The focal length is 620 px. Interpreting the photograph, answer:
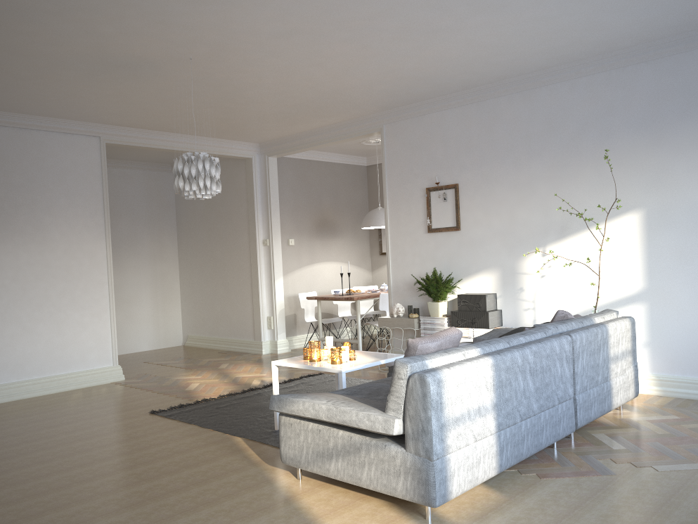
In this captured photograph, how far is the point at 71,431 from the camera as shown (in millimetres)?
4752

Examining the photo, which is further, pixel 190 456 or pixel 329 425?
pixel 190 456

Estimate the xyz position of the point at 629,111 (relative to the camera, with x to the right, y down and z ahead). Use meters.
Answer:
(2.28, -1.22, 5.10)

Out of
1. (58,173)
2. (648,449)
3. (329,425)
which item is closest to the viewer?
(329,425)

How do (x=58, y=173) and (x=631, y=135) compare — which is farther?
(x=58, y=173)

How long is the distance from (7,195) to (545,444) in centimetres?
541

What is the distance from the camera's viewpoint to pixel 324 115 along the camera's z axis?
6.83 meters

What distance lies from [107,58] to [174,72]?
56cm

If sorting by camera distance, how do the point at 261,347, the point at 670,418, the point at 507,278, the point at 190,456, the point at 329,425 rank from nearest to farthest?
1. the point at 329,425
2. the point at 190,456
3. the point at 670,418
4. the point at 507,278
5. the point at 261,347

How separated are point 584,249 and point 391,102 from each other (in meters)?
2.42

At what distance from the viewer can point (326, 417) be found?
10.3ft

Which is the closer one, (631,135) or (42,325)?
(631,135)

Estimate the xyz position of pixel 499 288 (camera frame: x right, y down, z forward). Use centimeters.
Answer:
(144, 26, 597)

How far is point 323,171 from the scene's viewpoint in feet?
30.3

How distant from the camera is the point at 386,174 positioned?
6889 millimetres

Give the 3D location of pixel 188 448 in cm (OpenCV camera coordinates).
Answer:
(-108, 125, 416)

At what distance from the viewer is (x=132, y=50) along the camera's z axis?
4515 mm

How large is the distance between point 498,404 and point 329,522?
1013 millimetres

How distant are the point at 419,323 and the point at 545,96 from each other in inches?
97.2

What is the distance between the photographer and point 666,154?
4.92 meters

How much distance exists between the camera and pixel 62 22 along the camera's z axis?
3.94 m

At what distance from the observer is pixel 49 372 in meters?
6.32

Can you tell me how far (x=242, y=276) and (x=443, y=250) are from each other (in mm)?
3243
